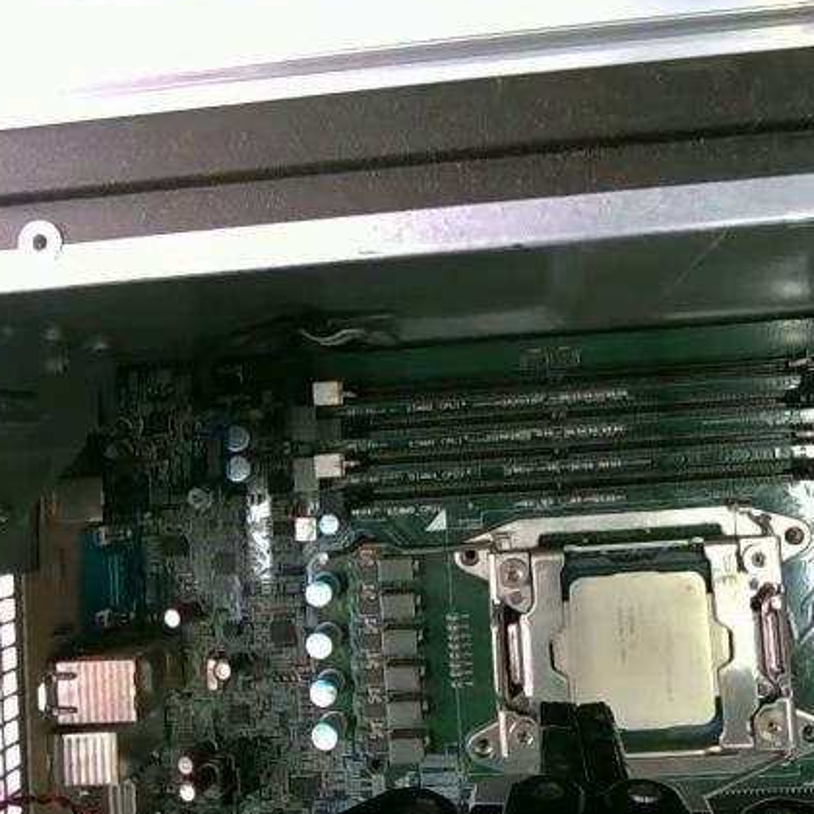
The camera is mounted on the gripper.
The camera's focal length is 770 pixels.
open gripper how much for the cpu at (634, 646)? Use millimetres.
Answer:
Best guess: 45 millimetres.
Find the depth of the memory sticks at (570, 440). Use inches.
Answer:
Around 8.9 inches.
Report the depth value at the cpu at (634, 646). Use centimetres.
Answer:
The camera is 21.4 centimetres from the cpu at (634, 646).
